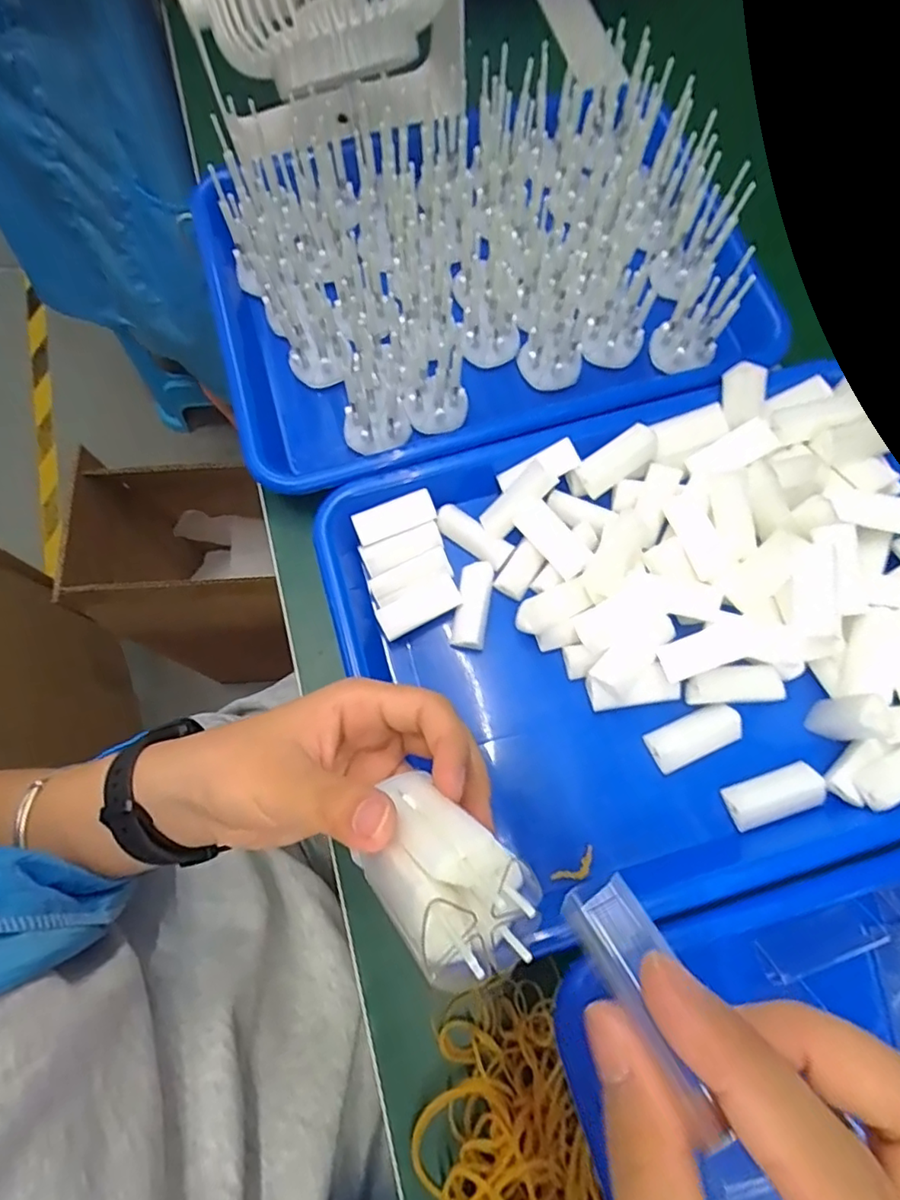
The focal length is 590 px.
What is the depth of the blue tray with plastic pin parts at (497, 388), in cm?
37.2
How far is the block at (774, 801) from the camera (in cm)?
29.5
